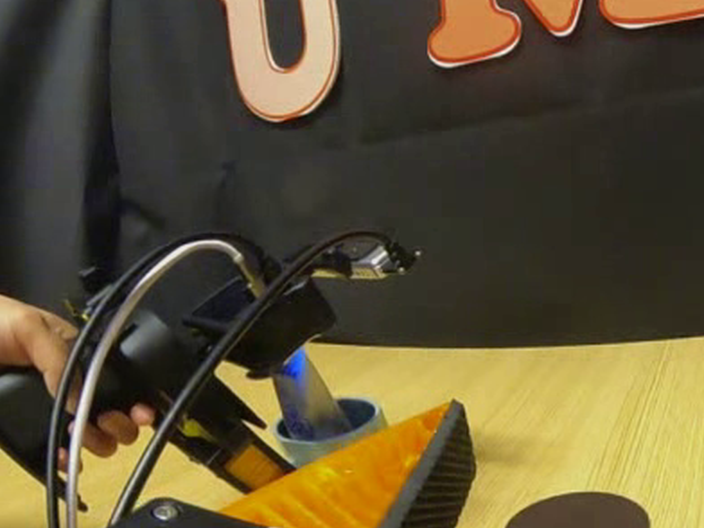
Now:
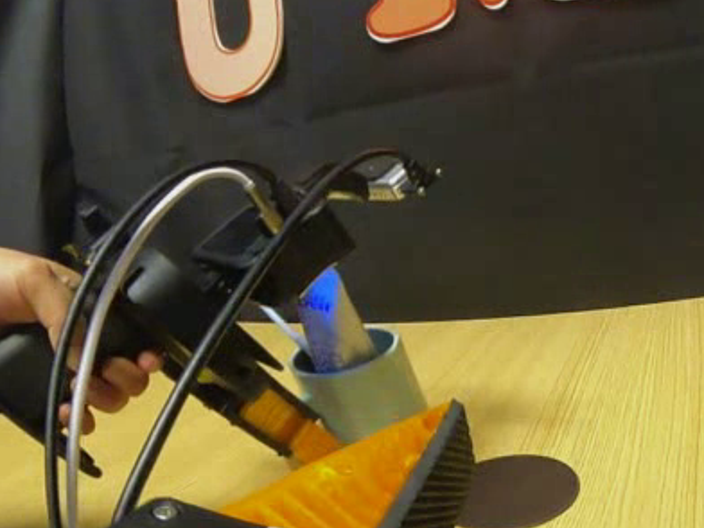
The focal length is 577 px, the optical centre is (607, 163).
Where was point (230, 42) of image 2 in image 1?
[284, 61]
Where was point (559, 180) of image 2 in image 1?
[625, 210]
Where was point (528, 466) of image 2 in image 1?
[596, 503]
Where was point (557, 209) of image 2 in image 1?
[622, 238]
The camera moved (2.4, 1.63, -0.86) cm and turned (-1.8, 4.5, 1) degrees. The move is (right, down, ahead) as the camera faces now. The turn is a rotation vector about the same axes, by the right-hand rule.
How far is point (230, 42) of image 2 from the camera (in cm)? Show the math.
Same point in image 1: (284, 61)
Lens distortion: too large to triangulate
Estimated depth ≈ 70.6 cm
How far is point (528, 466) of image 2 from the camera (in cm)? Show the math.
Same point in image 1: (596, 503)
Lens distortion: too large to triangulate
Estimated depth ≈ 31.9 cm
